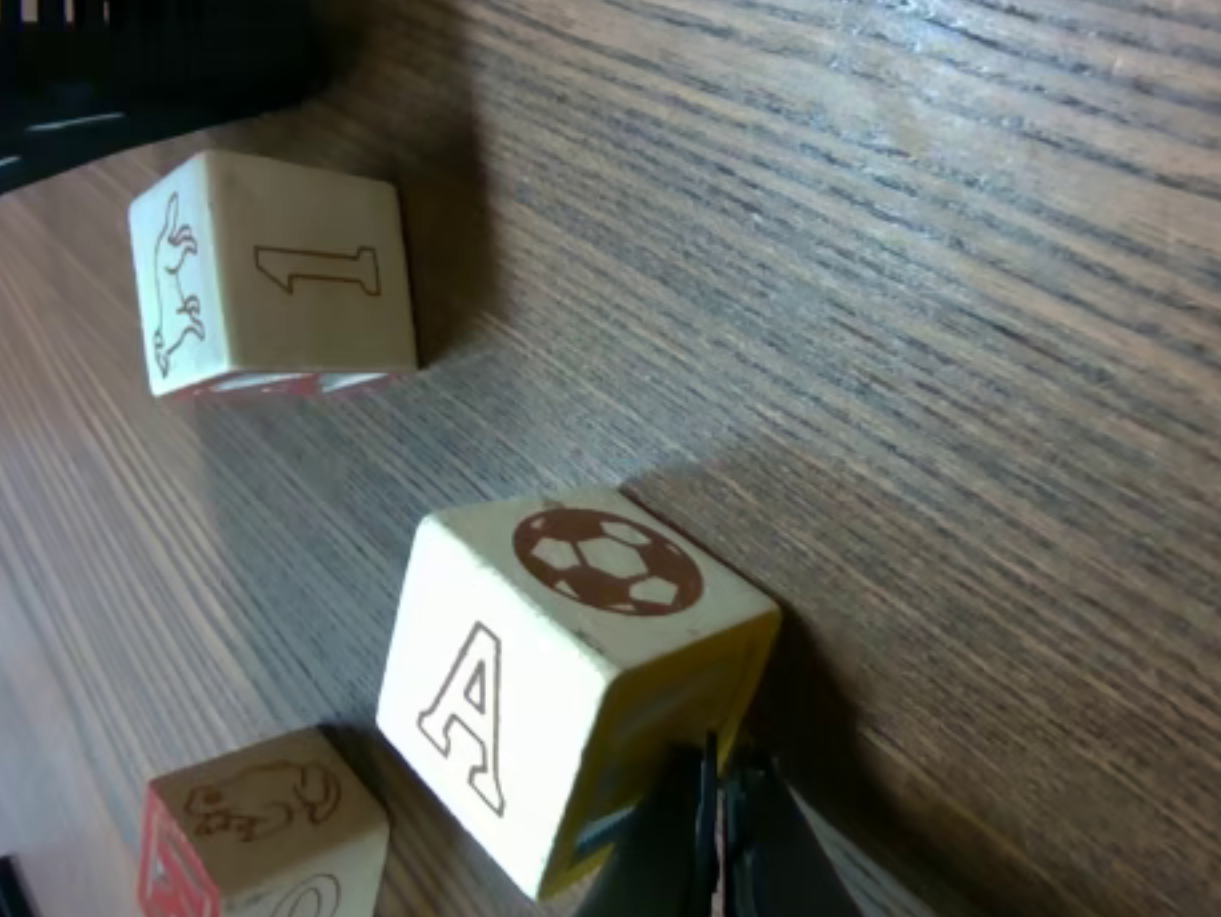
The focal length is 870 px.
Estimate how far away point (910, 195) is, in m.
0.086
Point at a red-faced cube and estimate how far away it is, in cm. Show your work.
Location: (262, 843)
Endpoints: (145, 838), (387, 838)
Apparent size = 387 − 145 = 242 px
Real size ≈ 4.1 cm
Distance from the camera = focal length × real size ÷ apparent size = 870 × 4.1 ÷ 242 = 14.7 cm
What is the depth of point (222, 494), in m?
0.186
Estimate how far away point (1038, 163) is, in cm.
7.8
